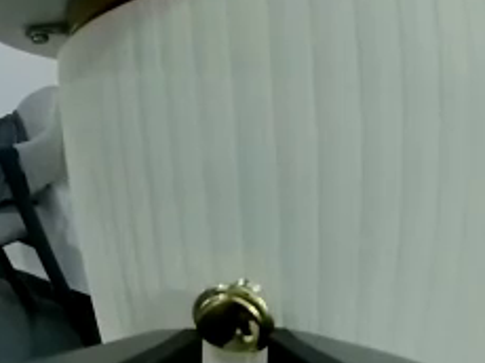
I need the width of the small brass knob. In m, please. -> That'd be about 0.028m.
